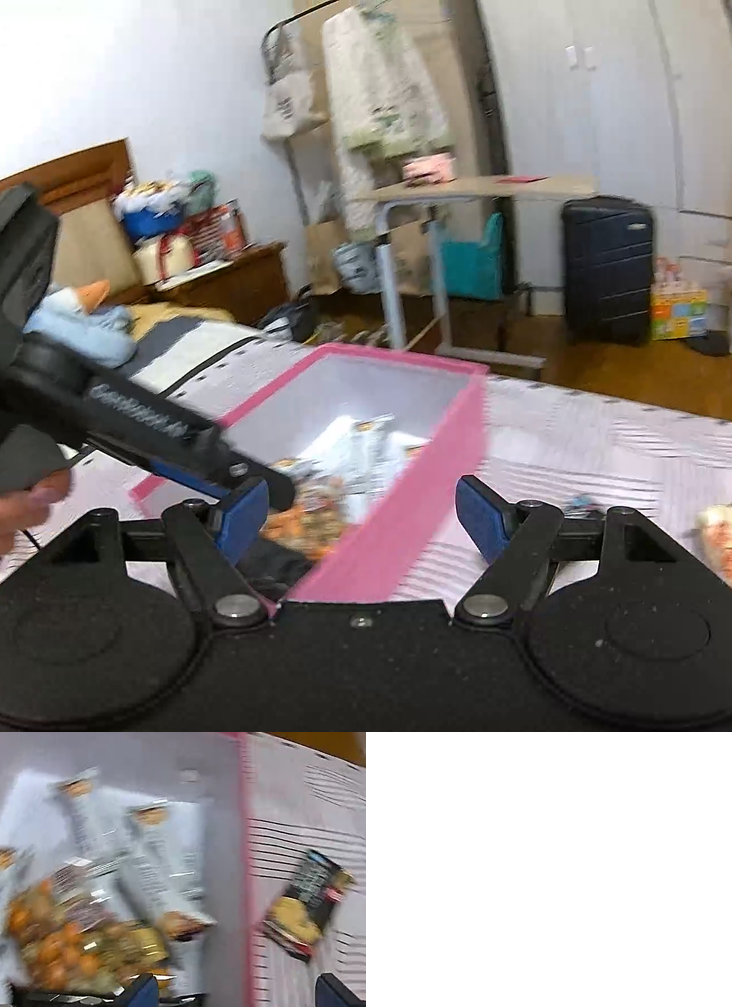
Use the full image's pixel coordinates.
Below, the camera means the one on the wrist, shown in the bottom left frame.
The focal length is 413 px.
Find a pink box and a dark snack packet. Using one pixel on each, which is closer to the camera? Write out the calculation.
Pink box: pixel (242, 876), depth ≈ 27.4 cm
Dark snack packet: pixel (309, 904), depth ≈ 39.0 cm
Comparison: 27.4 < 39.0
Closer to the camera: pink box
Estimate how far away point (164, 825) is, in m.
0.362
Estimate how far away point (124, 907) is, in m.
0.334
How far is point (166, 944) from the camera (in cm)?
31.5
